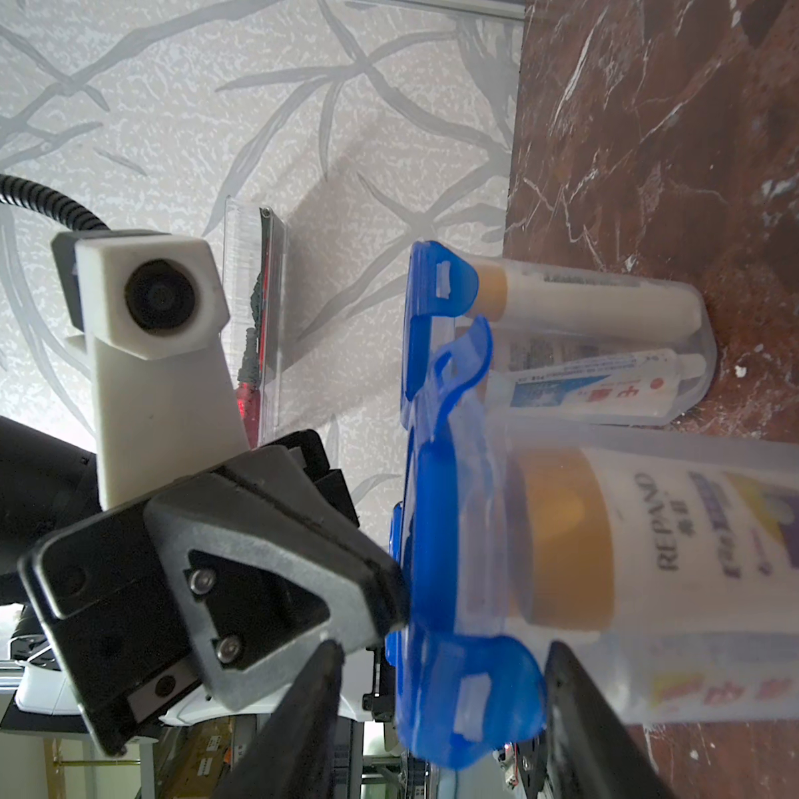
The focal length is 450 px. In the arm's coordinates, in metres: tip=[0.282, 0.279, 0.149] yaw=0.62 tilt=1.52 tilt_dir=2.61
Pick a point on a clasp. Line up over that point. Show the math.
Clasp: pixel (469, 698)
Spot straight below the gripper: (644, 666)
Offset right in the picture ≈ -0.005 m
Offset up in the picture ≈ -0.007 m
Picture right, in the arm's axes = (cos(yaw), sin(yaw)) = (cos(0.62), sin(0.62)) = (0.814, 0.581)
Picture up, in the arm's axes = (-sin(yaw), cos(yaw)) = (-0.581, 0.814)
Move = offset right × picture right + offset up × picture up = -0.005 × (0.814, 0.581) + (-0.007) × (-0.581, 0.814) = (0.000, -0.009) m
Goal = tip + move = (0.282, 0.279) + (0.000, -0.009) = (0.282, 0.270) m
Distance to move = √(0.000² + (-0.009)²) = 0.009 m
Lined up before the move (within 0.02 m)? 0.009 < 0.02, so yes
